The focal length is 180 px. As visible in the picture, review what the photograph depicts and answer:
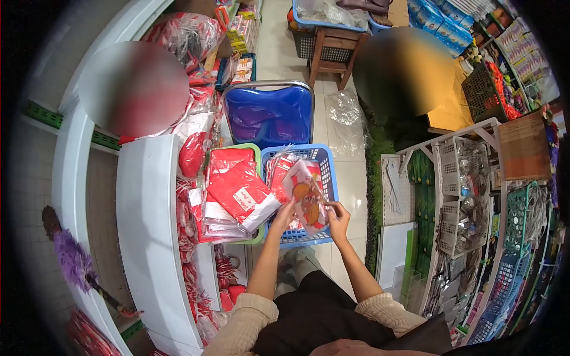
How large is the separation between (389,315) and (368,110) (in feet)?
4.53

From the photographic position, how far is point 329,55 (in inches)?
39.52

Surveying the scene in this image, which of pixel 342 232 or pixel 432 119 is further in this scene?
pixel 432 119

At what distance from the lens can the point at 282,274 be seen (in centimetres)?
118.6

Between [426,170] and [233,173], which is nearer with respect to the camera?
[233,173]

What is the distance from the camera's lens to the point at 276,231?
534 millimetres

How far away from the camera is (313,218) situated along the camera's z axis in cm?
55.7

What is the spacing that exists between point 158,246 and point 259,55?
5.656 ft

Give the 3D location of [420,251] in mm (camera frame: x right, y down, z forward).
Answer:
(998, 565, 1080)

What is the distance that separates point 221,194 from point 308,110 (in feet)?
1.44

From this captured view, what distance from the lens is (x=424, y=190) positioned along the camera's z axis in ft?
3.66

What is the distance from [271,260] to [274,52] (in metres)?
1.71

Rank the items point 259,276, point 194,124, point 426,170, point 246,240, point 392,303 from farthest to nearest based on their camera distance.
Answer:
point 426,170, point 246,240, point 194,124, point 259,276, point 392,303

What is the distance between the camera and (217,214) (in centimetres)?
62.5

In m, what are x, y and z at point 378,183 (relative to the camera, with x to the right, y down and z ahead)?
(0.651, 0.031, 1.277)

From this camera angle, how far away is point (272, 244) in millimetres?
501

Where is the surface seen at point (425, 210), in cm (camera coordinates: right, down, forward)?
(100.5, 23.2, 110.0)

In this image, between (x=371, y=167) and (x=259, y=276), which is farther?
(x=371, y=167)

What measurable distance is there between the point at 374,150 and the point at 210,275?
138.3 cm

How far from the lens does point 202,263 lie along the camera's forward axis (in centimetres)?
79.8

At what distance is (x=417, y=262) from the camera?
42.20 inches

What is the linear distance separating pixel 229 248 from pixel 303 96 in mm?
1054

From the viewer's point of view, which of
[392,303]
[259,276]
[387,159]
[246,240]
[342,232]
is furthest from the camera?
[387,159]
